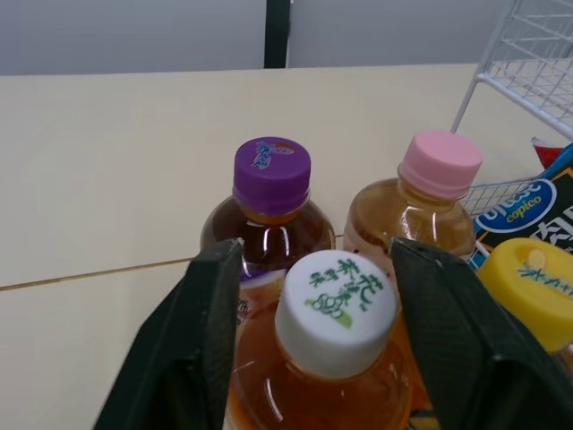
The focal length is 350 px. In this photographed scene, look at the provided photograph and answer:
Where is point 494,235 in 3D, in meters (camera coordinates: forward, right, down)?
(0.241, 0.143, 0.013)

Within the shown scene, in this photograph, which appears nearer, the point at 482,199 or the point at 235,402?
the point at 235,402

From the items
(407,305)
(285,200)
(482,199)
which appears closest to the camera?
(407,305)

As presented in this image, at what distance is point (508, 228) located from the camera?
0.774ft

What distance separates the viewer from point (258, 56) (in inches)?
27.30

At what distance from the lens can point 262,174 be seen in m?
0.123

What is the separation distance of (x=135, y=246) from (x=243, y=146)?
0.195 m

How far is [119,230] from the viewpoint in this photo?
0.299m

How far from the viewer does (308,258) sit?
0.306 ft

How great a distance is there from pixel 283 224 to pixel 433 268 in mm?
70

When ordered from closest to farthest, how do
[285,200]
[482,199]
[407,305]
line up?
[407,305], [285,200], [482,199]

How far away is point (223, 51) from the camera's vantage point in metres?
0.666

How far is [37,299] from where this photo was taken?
24.5 centimetres

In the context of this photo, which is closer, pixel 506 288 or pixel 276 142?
pixel 506 288

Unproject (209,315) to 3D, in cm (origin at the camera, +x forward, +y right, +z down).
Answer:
(6.2, -1.4, 1.8)

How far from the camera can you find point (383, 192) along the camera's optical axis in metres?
0.165

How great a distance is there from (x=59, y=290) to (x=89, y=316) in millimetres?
35

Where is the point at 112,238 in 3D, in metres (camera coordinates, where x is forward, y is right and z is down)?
(0.291, -0.147, 0.019)

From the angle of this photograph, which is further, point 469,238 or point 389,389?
point 469,238

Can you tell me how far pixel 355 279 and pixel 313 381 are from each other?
1.12 inches

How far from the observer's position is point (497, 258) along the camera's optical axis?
0.101m

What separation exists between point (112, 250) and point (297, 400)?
0.785 ft
